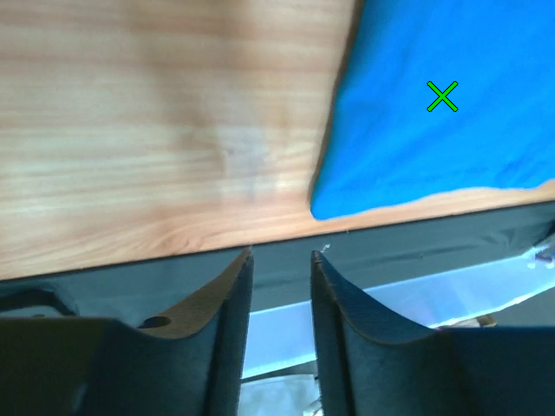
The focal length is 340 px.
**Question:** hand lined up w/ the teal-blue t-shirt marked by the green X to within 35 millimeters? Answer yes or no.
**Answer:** no

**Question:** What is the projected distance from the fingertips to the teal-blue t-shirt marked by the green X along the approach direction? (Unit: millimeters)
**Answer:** around 39 millimeters

